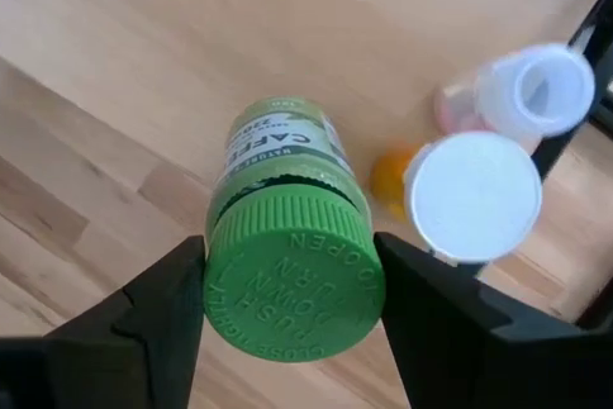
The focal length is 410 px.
The direct distance between the paler white-capped bottle near (x=530, y=90) and the orange bottle near (x=471, y=194) works out to 43 millimeters.
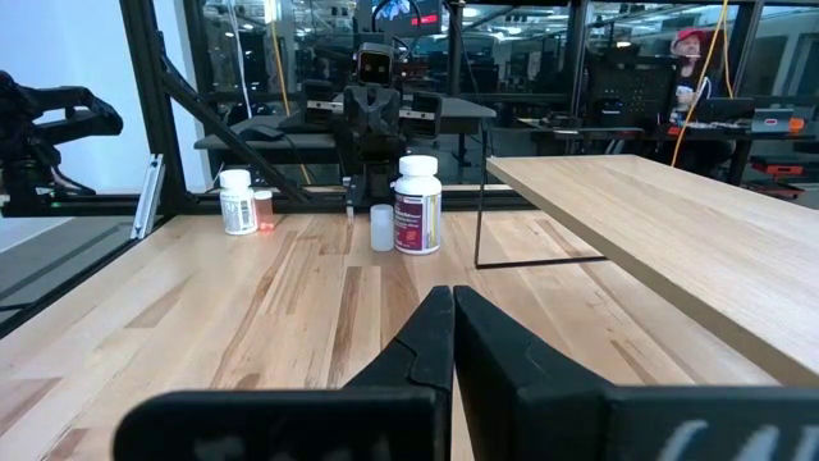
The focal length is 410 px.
The direct distance between the magenta label near (x=416, y=220) and the small white bottle near (x=381, y=227) works out to 54 millimeters.
